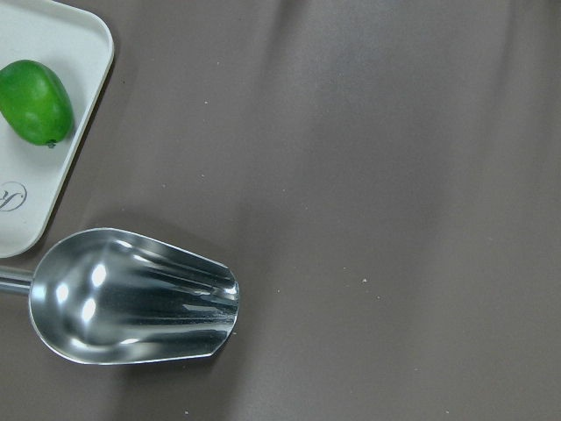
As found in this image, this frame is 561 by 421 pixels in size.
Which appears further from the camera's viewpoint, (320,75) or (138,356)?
(320,75)

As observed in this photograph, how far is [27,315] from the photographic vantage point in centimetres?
33.2

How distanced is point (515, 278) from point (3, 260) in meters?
0.424

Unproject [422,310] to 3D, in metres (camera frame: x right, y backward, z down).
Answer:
(0.115, -0.330, 0.082)

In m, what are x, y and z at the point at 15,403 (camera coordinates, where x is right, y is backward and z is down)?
(-0.214, -0.324, 0.157)

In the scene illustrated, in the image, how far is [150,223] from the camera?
34.1 centimetres

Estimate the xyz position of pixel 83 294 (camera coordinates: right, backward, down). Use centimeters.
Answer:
(-15.1, -31.0, 6.5)

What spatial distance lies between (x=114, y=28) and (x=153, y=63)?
4.9 centimetres

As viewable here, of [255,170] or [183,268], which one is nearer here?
[183,268]

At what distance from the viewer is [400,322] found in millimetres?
329

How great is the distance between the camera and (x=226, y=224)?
339 millimetres

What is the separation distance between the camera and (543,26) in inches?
14.04

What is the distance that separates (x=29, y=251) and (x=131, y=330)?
11.4 centimetres

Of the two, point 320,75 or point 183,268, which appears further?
point 320,75

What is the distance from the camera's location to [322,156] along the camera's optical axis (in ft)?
1.132

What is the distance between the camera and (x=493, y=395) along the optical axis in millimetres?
322

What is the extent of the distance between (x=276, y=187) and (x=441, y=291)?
160mm

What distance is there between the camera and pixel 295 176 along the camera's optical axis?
0.343 metres

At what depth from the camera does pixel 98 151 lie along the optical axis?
348mm

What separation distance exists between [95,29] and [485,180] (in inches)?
14.18

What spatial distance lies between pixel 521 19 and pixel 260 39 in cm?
23.1
